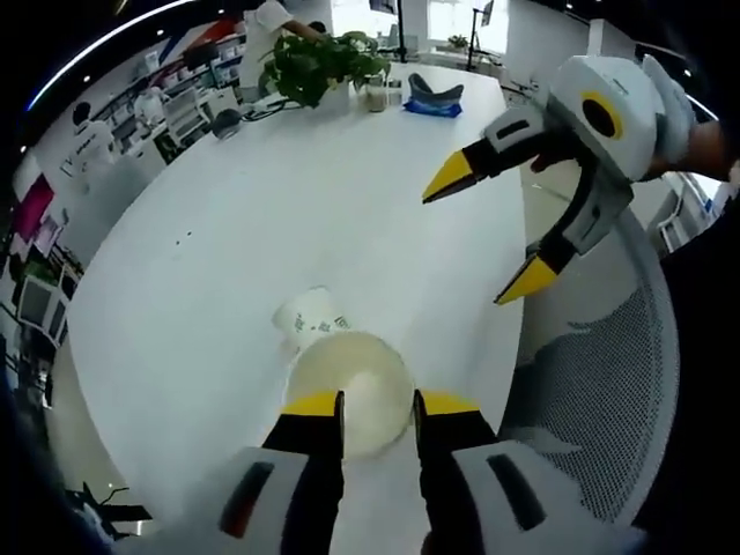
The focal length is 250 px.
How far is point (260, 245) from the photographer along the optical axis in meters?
0.356

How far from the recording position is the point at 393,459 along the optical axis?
0.197 m

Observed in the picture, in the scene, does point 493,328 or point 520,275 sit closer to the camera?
point 520,275

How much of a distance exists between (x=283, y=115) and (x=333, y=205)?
61.8 cm

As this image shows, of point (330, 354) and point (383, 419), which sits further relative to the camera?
point (330, 354)

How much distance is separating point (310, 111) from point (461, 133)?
516 millimetres

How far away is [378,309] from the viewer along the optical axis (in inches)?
11.40

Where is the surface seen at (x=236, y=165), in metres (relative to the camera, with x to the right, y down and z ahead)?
(-0.363, -0.290, 0.518)

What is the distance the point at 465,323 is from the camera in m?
0.273

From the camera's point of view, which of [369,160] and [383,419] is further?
[369,160]

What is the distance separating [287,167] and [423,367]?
47.9 centimetres

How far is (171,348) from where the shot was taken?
264 mm

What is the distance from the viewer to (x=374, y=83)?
56.8 centimetres

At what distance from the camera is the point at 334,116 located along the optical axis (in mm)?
633

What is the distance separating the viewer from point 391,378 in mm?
152

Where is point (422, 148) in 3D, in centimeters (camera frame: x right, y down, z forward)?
(10.6, -28.7, 48.7)

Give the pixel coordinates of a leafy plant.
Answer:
(318, 64)

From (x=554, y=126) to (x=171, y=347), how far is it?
506 millimetres
